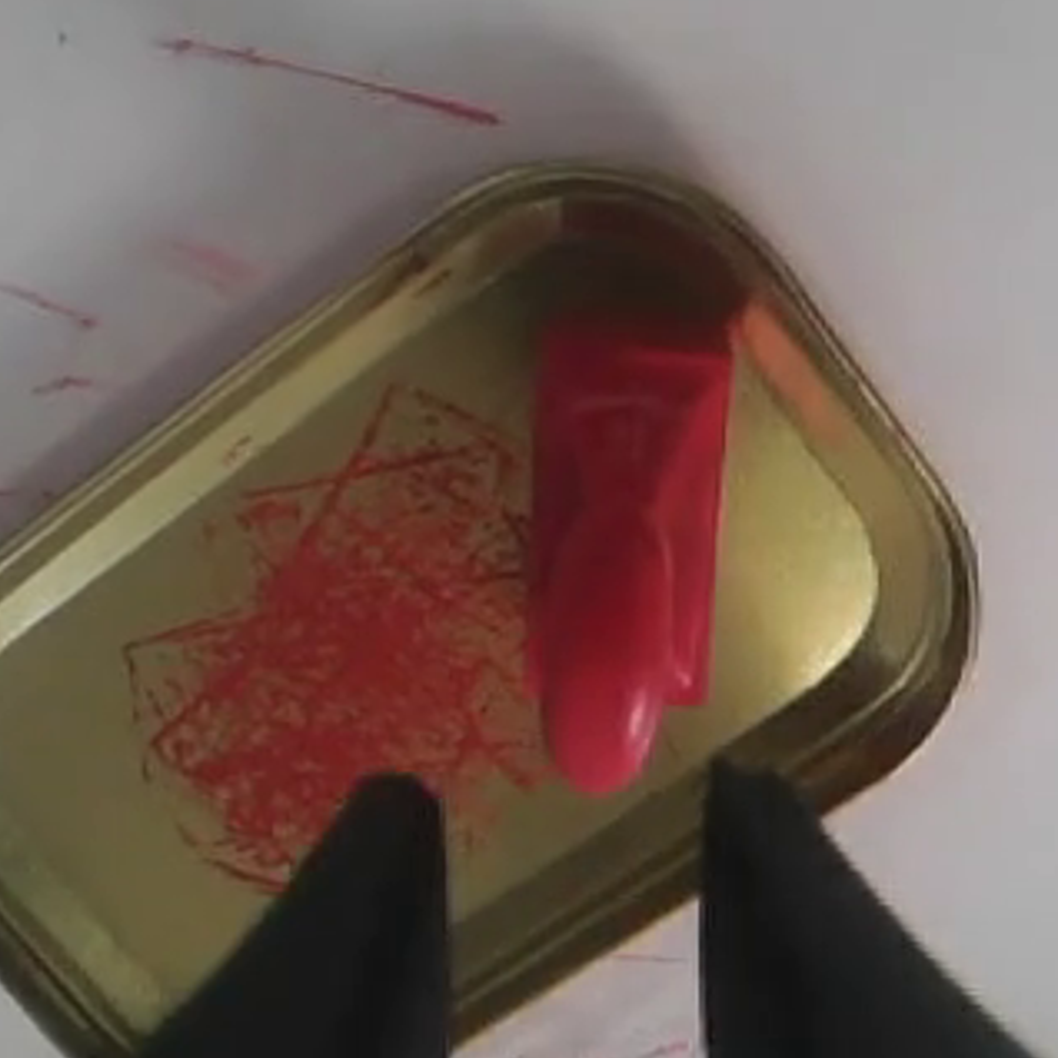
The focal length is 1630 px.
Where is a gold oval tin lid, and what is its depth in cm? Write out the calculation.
Location: (114, 730)
Edges: (212, 386), (625, 937)
Size in pixels = √((625 - 212)² + (937 - 386)²) = 689 px
Actual size ≈ 8.8 cm
Distance = focal length × actual size / size in pixels = 1630 × 8.8 / 689 = 20.8 cm
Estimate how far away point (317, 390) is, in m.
0.196
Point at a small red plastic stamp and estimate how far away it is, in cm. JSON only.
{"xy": [633, 397], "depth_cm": 17.2}
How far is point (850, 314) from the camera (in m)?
0.188
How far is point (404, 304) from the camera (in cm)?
19.1
